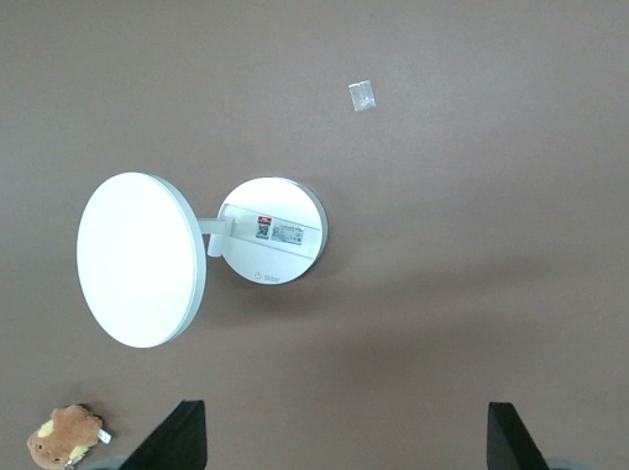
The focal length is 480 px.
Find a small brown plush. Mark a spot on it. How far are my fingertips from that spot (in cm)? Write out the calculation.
Where the fingertips would meet: at (348, 413), depth ≈ 16.4 cm
Small brown plush: at (62, 437), depth ≈ 55.2 cm
Ahead = object depth - fingertip depth = 55.2 - 16.4 = 38.8 cm
Right of the fingertips ≈ -35.7 cm
Down from the fingertips ≈ 17.7 cm
Distance = sqrt(ahead^2 + right^2 + down^2) = sqrt(38.8^2 + (-35.7)^2 + 17.7^2) = 55.6 cm
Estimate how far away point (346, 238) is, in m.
0.55
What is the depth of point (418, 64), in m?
0.52
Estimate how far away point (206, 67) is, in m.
0.53
